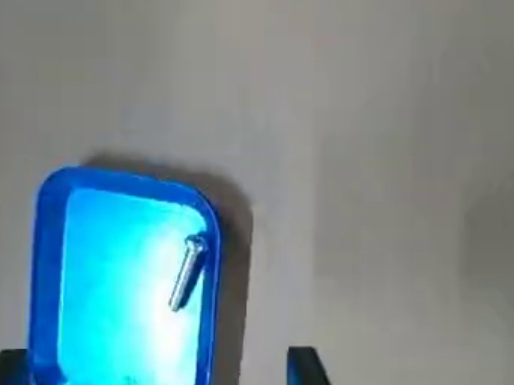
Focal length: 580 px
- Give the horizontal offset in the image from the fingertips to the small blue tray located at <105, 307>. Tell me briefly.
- It's 3.0 cm left.
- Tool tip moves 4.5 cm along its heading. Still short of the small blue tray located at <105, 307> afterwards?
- yes
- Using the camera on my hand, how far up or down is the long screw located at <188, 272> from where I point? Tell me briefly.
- Offset is 0.2 cm up.
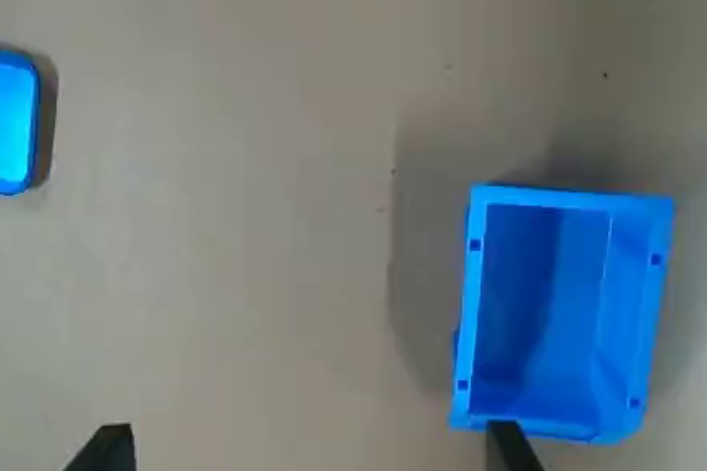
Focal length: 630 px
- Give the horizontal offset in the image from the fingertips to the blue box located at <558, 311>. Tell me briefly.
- It's 15.6 cm right.
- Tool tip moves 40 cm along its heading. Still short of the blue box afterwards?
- no
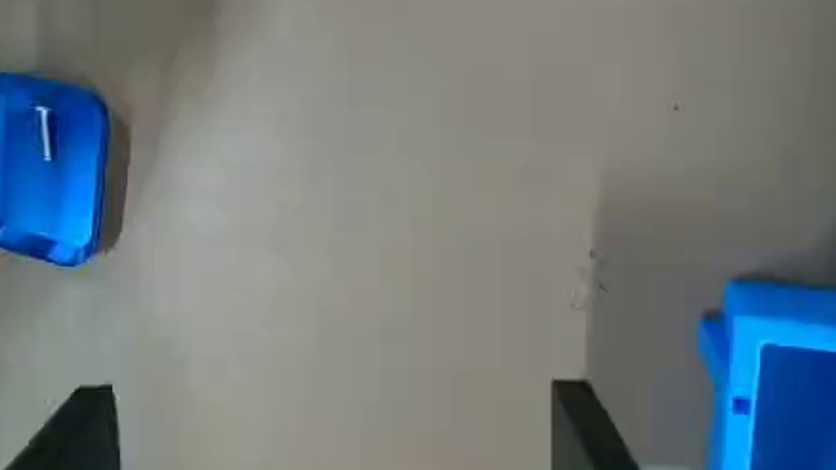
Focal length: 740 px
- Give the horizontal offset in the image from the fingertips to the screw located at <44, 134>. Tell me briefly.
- It's 18.8 cm left.
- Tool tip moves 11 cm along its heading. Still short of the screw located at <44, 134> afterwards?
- yes
